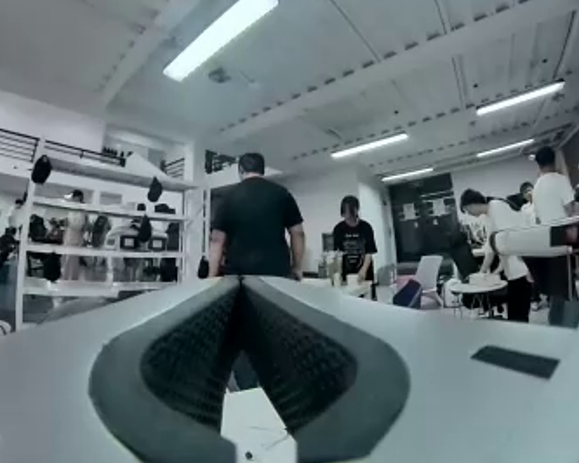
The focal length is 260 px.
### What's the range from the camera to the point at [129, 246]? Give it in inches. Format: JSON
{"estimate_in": 98.8}

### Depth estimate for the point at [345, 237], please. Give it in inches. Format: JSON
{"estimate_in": 100.1}

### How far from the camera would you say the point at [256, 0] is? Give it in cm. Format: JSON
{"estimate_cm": 111.2}

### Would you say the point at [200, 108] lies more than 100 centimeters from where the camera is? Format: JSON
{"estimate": true}

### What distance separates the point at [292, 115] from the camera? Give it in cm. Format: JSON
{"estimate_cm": 311.2}

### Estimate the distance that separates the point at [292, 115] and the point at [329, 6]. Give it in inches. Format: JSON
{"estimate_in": 63.0}

